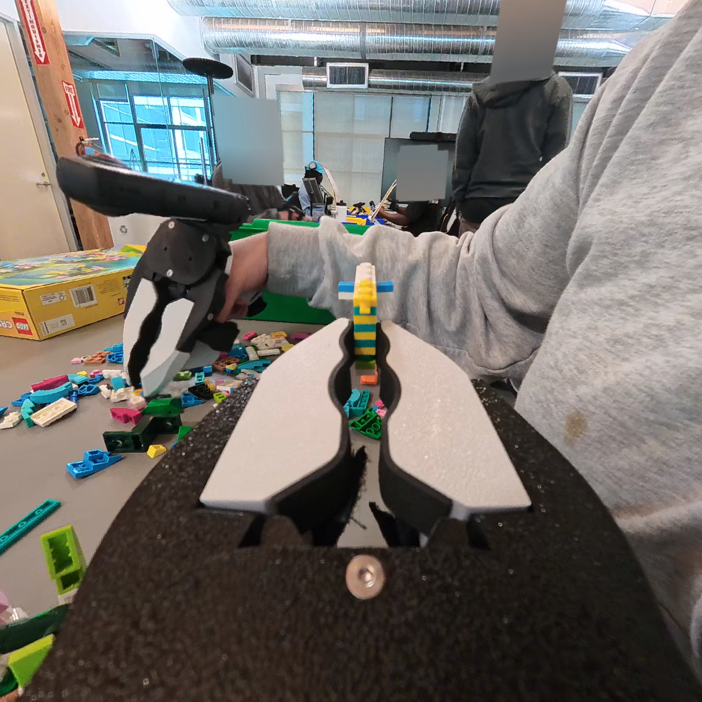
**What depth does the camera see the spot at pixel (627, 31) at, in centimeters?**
346.4 cm

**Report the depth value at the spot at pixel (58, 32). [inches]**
100.6 in

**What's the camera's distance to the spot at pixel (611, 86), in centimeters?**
22.3 cm

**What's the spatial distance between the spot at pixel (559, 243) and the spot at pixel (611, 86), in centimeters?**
10.6 cm

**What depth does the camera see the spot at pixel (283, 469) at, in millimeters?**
70 mm

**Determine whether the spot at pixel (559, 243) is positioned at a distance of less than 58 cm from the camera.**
yep

